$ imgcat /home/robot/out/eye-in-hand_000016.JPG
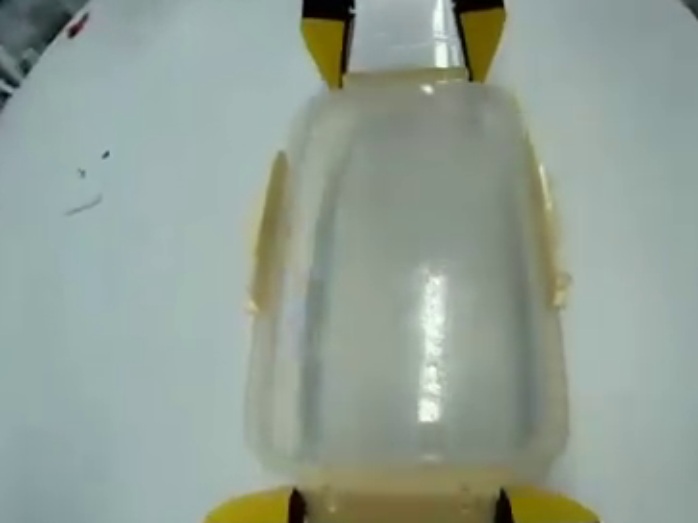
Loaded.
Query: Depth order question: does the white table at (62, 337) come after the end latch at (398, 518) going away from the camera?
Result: Yes
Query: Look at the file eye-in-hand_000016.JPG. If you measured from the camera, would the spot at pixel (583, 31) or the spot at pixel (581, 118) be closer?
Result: spot at pixel (581, 118)
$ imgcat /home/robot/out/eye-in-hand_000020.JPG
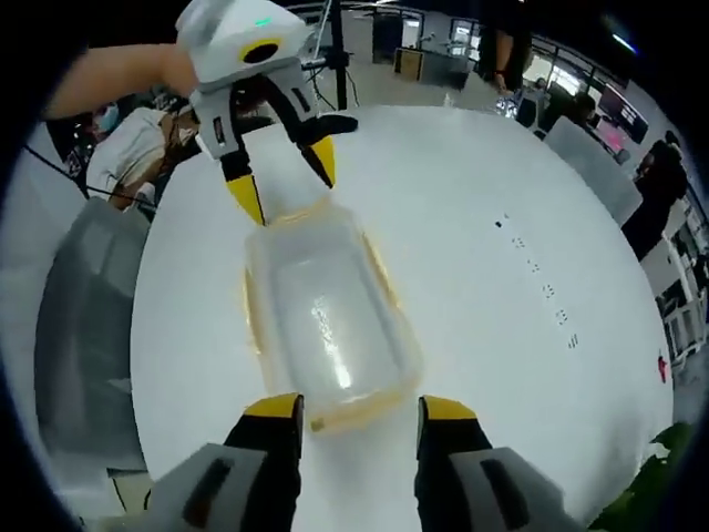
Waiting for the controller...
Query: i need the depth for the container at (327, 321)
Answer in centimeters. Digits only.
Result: 23.8
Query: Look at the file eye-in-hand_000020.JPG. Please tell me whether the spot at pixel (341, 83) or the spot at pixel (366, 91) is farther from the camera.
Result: spot at pixel (366, 91)
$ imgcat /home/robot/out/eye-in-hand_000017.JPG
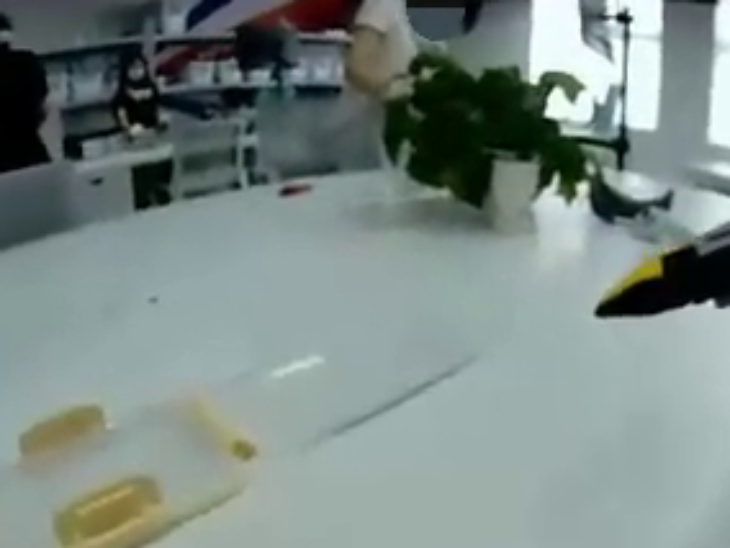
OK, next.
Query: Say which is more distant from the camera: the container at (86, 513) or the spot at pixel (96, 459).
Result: spot at pixel (96, 459)
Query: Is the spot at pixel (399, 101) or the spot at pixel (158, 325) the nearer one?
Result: spot at pixel (158, 325)
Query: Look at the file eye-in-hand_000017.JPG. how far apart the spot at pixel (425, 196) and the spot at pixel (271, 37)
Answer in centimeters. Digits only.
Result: 347.5
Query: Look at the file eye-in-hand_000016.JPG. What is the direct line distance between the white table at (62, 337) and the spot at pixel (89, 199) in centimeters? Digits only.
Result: 13.1
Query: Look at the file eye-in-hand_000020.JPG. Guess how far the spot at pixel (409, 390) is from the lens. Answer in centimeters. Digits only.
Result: 20.3
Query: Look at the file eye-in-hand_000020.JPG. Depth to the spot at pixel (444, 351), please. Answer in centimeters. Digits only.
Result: 22.1
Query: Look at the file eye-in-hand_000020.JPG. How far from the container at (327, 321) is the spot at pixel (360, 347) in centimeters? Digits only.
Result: 4.3
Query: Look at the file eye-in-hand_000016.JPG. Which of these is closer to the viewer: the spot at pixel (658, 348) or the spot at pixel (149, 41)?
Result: spot at pixel (658, 348)
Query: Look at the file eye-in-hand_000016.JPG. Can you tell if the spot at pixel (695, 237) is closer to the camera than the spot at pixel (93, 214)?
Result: Yes
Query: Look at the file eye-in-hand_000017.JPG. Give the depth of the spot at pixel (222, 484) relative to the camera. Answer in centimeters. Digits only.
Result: 28.6
